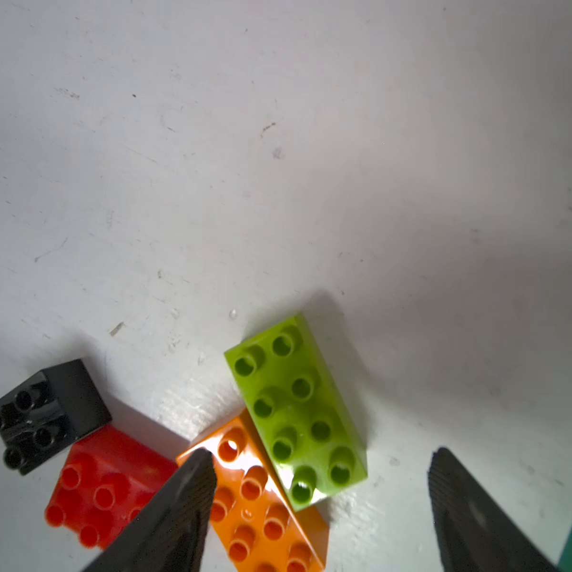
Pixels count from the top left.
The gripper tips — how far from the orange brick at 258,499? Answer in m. 0.044 meters
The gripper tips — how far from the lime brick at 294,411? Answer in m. 0.030 meters
